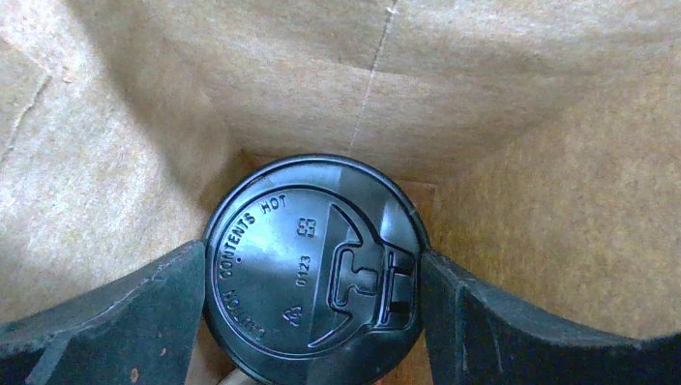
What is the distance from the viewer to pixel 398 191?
148 millimetres

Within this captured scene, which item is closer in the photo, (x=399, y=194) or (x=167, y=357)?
(x=167, y=357)

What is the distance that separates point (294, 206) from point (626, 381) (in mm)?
114

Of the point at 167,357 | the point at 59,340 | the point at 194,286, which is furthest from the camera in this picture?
the point at 194,286

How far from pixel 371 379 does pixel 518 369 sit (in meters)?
0.081

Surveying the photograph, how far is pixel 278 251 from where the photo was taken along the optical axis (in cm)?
14.6

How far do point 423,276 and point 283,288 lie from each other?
48 millimetres

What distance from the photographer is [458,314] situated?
0.101m

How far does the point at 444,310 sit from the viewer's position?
11.2 centimetres

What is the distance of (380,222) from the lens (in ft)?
0.483

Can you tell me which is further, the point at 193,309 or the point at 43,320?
the point at 193,309

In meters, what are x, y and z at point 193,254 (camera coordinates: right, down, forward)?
(-0.048, 0.020, 0.134)

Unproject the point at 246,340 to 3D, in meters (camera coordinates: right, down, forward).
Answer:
(-0.033, 0.051, 0.141)

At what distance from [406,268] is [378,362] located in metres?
0.033

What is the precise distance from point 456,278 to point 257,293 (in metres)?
0.070

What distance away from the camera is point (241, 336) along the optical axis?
14.1 cm

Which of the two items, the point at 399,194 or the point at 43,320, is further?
the point at 399,194

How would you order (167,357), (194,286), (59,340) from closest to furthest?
(59,340)
(167,357)
(194,286)

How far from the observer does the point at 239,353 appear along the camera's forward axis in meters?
0.139

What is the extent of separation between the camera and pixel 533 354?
2.52 inches

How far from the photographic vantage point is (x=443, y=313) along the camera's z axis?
0.373 feet

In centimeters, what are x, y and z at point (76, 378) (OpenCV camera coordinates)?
(-4.7, 3.3, 7.1)

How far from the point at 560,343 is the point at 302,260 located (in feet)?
0.322
